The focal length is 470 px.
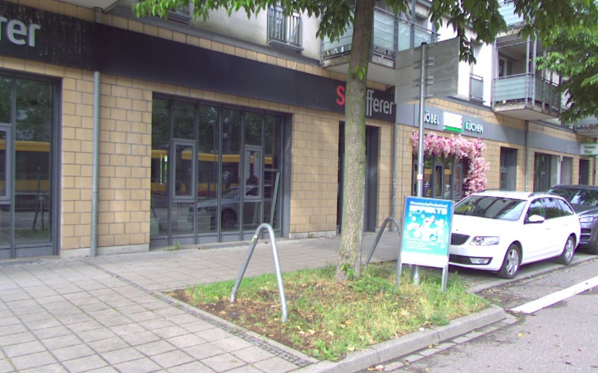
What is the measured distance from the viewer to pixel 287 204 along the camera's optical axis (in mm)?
11622

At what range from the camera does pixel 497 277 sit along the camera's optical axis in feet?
27.5

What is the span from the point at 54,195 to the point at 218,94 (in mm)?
3749

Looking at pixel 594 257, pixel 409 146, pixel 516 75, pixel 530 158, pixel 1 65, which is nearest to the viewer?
pixel 1 65

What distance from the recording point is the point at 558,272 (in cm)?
918

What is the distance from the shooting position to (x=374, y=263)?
8.82 metres

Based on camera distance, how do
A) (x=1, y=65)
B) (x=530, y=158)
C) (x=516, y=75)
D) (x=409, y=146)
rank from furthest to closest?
(x=530, y=158), (x=516, y=75), (x=409, y=146), (x=1, y=65)

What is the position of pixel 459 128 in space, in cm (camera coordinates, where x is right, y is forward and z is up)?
(546, 1650, 191)

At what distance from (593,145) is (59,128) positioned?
85.0 ft

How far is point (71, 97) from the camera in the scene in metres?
7.84

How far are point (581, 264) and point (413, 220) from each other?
19.5 ft

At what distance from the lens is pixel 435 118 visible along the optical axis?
15.5 m

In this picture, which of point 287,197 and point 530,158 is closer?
point 287,197

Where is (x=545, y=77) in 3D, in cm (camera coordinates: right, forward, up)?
(1116, 2209, 479)

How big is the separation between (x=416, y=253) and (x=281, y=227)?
5.54 m

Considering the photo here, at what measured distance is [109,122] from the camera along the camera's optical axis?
27.2 ft

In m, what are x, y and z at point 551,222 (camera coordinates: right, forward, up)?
(4.85, 9.37, -0.67)

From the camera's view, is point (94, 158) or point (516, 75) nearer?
point (94, 158)

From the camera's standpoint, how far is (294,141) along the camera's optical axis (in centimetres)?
1137

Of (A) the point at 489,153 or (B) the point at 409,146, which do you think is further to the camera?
(A) the point at 489,153

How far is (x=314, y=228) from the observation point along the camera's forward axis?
1187 centimetres

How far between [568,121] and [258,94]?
2007 centimetres

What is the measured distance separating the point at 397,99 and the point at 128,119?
480 centimetres
